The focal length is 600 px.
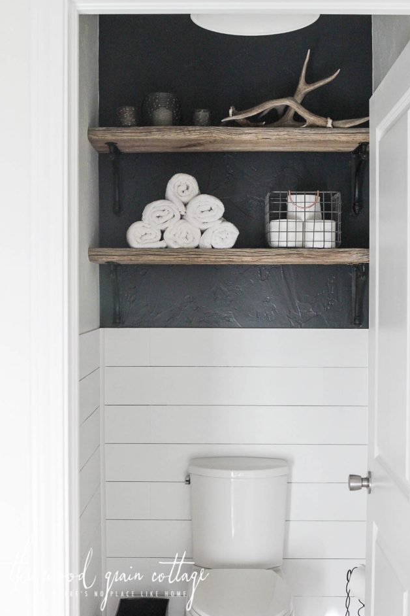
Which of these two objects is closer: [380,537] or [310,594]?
[380,537]

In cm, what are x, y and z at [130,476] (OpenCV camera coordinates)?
(-28, 62, 223)

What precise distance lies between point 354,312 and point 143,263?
80cm

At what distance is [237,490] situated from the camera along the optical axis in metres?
2.07

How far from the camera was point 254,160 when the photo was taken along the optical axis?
87.7 inches

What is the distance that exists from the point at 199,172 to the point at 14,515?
1495 mm

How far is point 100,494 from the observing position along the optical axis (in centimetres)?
219

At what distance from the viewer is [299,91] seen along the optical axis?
6.72 feet

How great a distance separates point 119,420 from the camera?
2229mm

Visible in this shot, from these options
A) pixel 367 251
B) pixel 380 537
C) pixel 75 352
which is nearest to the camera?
pixel 75 352

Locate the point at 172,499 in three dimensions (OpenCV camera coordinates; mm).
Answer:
(-122, 709, 2235)

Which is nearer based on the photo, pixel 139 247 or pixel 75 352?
pixel 75 352

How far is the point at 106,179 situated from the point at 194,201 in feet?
1.41

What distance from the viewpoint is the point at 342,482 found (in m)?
2.24

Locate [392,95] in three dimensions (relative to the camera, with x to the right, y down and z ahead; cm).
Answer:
(40, -45, 128)

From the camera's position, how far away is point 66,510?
41.5 inches

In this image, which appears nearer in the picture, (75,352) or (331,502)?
(75,352)

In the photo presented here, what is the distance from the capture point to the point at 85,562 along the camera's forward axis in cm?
190

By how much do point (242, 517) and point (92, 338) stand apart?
0.80 metres

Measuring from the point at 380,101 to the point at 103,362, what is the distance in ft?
4.35

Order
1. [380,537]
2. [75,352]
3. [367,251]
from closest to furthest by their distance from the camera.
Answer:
1. [75,352]
2. [380,537]
3. [367,251]

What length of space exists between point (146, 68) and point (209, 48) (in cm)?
24

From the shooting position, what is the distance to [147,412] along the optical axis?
223 cm
